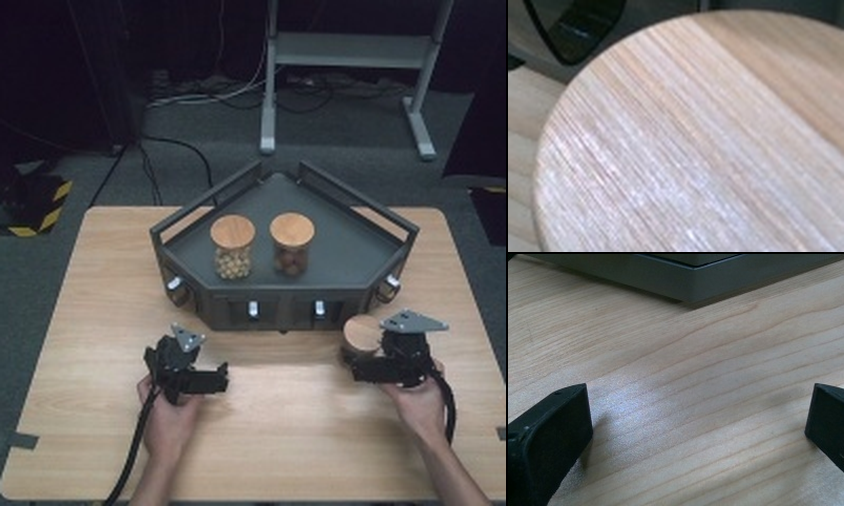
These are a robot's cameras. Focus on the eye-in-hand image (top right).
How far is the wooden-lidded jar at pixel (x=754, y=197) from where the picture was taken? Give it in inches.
3
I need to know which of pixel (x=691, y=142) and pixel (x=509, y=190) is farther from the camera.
pixel (x=509, y=190)
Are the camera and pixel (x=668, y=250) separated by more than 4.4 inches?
no
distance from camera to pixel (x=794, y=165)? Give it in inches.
3
